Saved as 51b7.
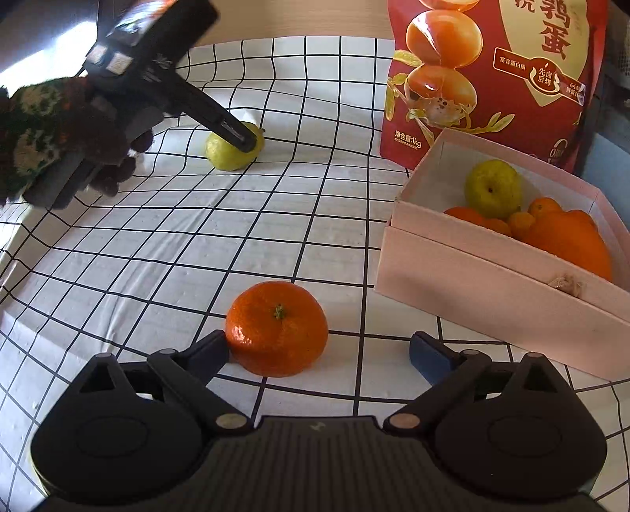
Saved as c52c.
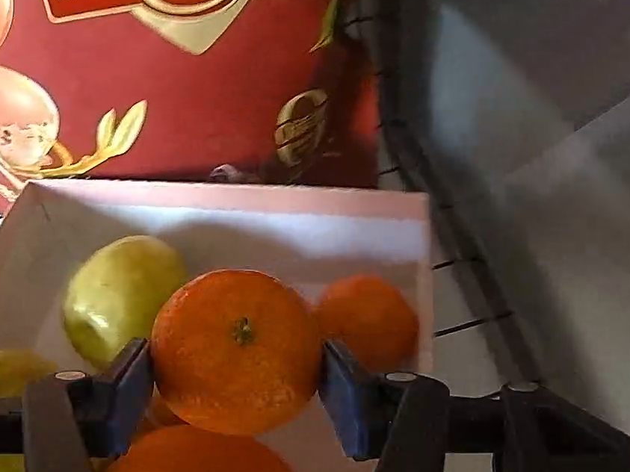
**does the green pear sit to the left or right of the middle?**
left

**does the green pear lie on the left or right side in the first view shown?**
right

